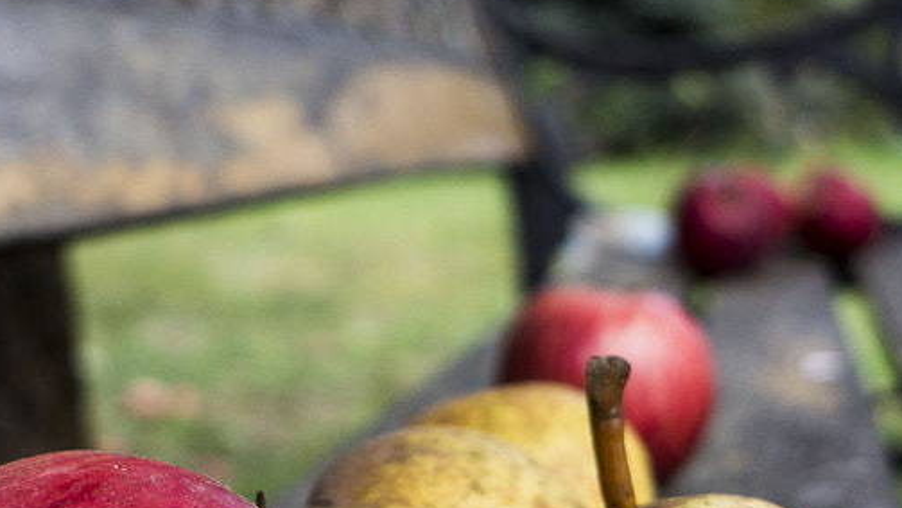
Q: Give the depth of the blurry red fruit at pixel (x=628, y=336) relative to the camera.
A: 0.466 meters.
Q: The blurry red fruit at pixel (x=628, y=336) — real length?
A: 0.050 meters.
